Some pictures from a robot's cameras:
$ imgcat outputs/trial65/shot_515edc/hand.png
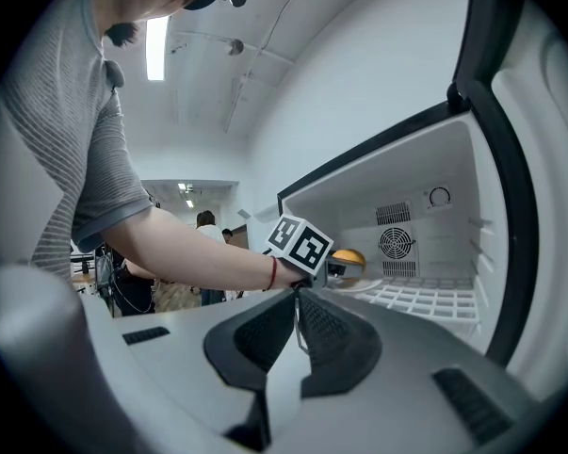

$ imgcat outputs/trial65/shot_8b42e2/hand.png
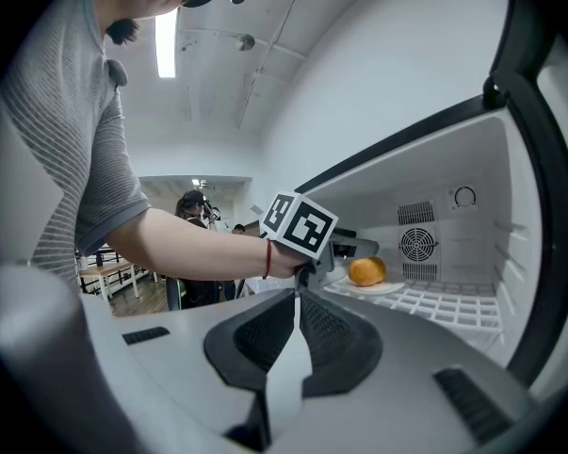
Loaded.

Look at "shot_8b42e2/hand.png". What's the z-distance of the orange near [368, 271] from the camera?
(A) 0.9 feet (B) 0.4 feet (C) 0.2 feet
(A)
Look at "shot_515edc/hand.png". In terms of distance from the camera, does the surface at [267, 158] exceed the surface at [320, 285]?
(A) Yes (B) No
(A)
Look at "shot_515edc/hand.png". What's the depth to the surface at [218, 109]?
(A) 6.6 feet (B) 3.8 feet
(A)
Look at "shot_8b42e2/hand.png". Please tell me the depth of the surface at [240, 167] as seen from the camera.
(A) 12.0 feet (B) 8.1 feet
(B)
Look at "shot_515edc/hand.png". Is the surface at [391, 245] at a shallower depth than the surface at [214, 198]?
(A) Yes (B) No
(A)
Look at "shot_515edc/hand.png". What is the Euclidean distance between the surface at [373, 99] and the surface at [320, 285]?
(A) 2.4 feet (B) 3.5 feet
(B)
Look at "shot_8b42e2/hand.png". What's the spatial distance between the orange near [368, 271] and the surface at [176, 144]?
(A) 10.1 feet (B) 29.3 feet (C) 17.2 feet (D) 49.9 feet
(A)
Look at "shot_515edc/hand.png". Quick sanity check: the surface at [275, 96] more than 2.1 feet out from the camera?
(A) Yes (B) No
(A)
